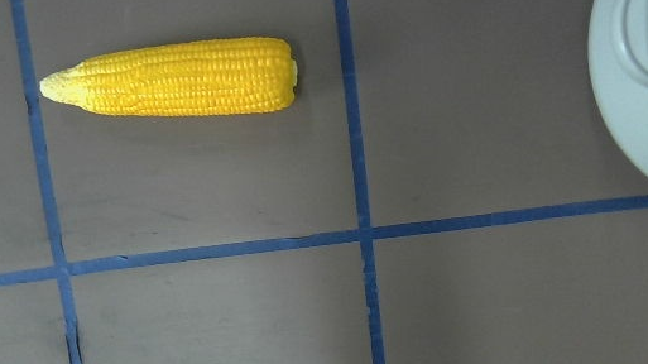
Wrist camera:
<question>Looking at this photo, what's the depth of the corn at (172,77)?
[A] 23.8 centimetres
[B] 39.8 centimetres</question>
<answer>[B]</answer>
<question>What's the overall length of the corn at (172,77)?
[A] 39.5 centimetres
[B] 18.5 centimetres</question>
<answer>[B]</answer>
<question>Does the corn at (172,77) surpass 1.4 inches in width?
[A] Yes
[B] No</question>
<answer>[A]</answer>
